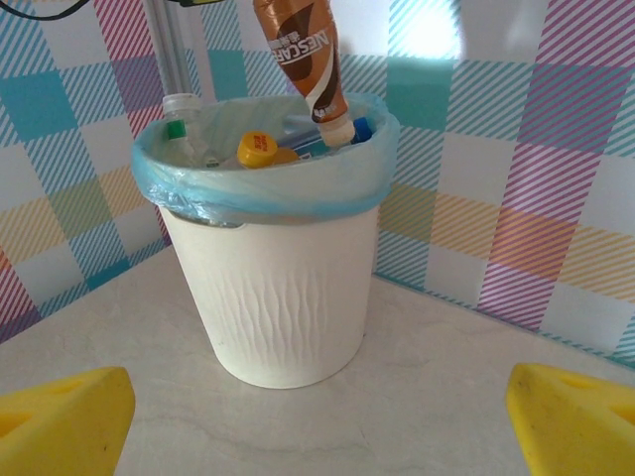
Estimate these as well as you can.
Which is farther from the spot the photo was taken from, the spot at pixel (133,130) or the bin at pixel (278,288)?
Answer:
the spot at pixel (133,130)
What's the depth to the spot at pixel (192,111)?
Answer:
43.8 cm
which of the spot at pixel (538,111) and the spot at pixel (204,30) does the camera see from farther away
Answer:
the spot at pixel (204,30)
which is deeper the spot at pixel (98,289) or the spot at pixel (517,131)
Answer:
the spot at pixel (98,289)
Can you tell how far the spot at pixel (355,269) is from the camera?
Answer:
41.4 cm
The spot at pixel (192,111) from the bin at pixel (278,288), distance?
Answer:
22.4 cm
